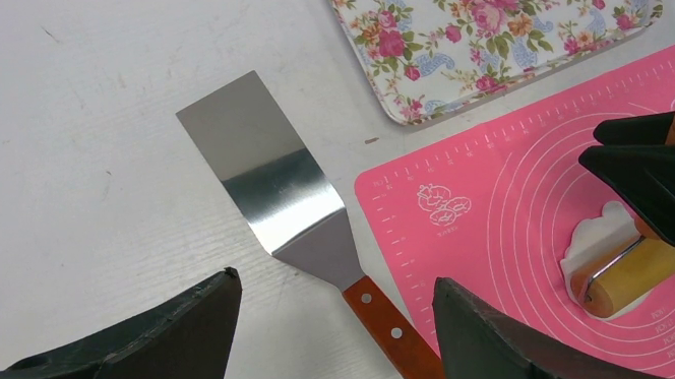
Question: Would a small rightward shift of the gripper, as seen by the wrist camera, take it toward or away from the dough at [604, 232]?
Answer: toward

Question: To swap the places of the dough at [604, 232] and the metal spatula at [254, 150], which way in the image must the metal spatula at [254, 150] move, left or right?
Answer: right

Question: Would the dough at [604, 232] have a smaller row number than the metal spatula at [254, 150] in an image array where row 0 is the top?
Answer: no

